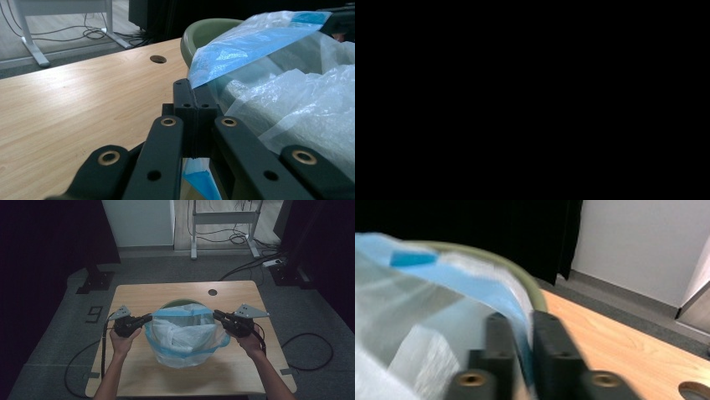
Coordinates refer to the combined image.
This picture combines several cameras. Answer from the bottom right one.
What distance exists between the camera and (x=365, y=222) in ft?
3.854

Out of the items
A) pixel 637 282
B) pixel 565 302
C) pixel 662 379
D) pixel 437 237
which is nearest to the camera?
pixel 662 379

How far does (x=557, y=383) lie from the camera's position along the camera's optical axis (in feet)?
0.254

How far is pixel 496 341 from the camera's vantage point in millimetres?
85

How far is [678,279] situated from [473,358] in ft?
6.043

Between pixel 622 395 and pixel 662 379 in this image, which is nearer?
pixel 622 395

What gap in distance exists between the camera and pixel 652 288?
181.5cm

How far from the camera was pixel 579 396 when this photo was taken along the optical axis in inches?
2.85

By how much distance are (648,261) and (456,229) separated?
112.6 cm

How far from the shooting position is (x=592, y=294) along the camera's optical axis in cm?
196.6

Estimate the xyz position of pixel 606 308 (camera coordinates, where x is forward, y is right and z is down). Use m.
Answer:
(1.819, 0.449, 0.060)

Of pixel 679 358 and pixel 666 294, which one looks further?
pixel 666 294

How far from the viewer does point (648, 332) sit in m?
1.626

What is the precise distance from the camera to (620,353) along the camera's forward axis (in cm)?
45.2

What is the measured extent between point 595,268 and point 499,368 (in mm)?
1980

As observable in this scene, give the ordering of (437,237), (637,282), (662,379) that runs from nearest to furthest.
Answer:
(662,379)
(437,237)
(637,282)

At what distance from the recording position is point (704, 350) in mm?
1525

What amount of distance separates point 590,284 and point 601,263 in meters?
0.174

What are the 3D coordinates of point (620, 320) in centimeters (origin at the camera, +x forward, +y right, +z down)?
(171.1, 49.7, 12.4)

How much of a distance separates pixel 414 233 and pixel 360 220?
26.5 cm

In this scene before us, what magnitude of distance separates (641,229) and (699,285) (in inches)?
21.28

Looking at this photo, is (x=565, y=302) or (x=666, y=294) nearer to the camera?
(x=565, y=302)

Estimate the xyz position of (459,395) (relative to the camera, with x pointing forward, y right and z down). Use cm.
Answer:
(6.1, -1.6, 2.1)
